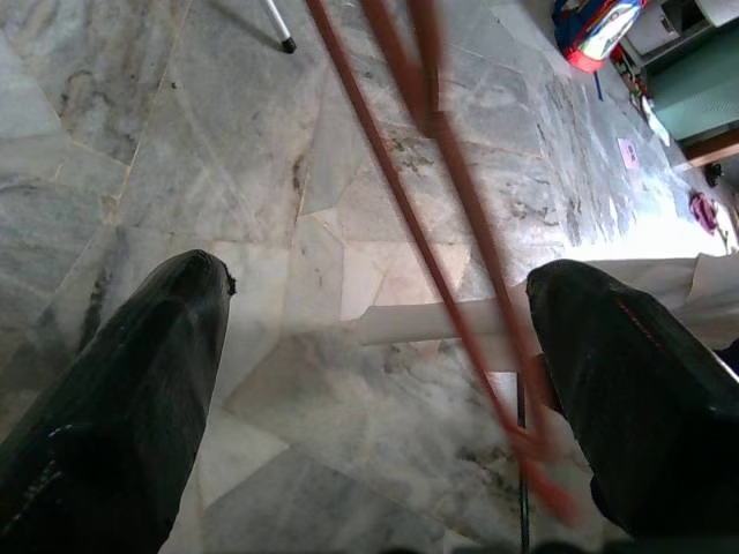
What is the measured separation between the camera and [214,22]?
3.080ft

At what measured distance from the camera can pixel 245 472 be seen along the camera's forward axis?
31.35 inches

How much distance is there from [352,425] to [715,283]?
0.676 m

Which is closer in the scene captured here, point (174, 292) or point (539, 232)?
point (174, 292)

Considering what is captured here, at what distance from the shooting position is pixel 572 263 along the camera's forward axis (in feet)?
0.310

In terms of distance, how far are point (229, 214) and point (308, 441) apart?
452mm

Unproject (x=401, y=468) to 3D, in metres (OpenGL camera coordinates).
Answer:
(0.071, -0.407, -0.969)

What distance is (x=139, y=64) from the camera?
32.89 inches

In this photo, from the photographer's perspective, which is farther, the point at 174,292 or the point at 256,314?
the point at 256,314

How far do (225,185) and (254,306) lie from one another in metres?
0.237

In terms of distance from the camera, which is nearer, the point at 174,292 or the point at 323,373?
the point at 174,292

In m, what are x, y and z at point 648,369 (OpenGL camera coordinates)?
(0.040, -0.014, -0.066)

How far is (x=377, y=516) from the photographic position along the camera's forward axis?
0.915 metres

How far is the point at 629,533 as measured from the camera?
0.069 meters

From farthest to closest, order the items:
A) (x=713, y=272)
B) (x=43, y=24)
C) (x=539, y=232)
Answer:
(x=539, y=232) → (x=43, y=24) → (x=713, y=272)

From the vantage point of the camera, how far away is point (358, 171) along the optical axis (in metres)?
1.070

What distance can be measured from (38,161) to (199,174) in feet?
0.794

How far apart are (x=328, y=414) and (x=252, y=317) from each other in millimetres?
241

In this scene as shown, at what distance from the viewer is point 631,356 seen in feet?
0.227

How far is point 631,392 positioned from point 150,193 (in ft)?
2.802

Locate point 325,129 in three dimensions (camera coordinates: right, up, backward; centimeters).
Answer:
(-9.4, 32.1, -103.9)

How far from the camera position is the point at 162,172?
2.683ft

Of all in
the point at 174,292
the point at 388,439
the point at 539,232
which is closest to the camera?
the point at 174,292
